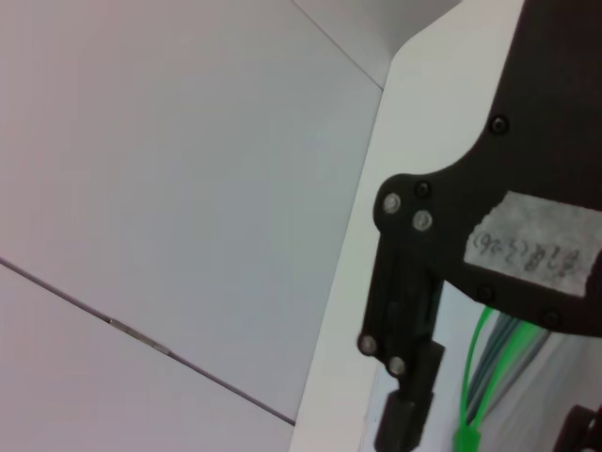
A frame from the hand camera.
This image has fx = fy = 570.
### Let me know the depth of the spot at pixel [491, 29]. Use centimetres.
55.4cm

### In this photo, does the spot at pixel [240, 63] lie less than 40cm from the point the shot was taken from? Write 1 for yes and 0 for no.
0

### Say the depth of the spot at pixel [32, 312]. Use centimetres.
35.5cm

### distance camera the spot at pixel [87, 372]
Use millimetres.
364mm

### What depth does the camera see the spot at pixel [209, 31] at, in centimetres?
54.8cm

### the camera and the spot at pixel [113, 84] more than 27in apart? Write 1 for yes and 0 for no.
0

